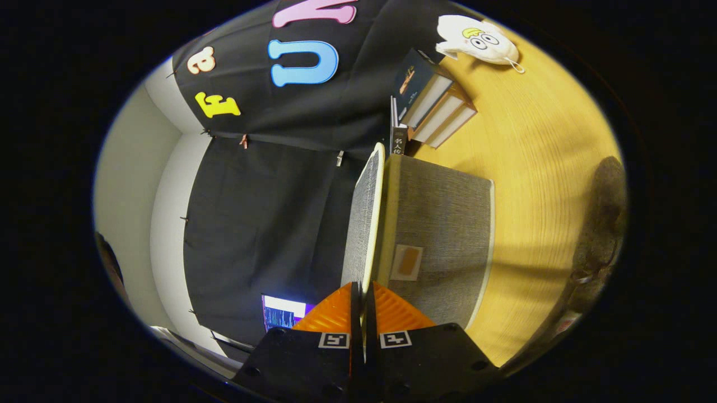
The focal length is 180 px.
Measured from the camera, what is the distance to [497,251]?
20.4 centimetres

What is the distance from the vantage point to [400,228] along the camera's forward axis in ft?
0.56

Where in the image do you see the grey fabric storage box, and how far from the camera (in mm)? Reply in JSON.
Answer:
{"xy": [442, 235], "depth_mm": 185}

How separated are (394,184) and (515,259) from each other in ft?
0.63

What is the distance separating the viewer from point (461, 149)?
318 mm

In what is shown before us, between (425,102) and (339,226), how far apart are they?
0.86 m

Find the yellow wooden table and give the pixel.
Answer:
(538, 168)

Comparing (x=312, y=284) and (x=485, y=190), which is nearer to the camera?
(x=485, y=190)

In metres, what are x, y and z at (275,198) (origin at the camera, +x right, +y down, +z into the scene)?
(-0.520, -0.067, 0.998)

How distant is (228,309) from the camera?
2.731 ft

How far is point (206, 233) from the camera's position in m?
0.90

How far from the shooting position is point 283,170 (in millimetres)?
1024

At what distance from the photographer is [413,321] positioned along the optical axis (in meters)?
0.08

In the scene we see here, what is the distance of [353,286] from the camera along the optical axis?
13.3cm

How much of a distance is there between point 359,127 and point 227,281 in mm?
1363

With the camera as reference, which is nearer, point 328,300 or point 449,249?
point 328,300

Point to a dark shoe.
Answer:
(602, 224)

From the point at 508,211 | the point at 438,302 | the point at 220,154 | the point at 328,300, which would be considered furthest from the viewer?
the point at 220,154

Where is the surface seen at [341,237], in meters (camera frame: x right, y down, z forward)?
(-0.123, 0.181, 1.014)

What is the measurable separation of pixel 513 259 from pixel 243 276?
1.27 meters
